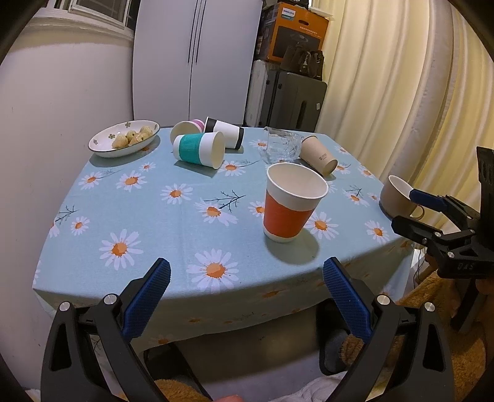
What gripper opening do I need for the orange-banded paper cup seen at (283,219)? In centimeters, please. 6.3 centimeters wide.
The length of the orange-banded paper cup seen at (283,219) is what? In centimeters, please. around 10.1 centimeters
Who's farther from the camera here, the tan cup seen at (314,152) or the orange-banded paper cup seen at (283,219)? The tan cup.
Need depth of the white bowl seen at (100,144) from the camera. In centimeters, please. The camera is 38.2 centimeters from the white bowl seen at (100,144).
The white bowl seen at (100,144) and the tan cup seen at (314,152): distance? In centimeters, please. Estimated: 55.6 centimeters.
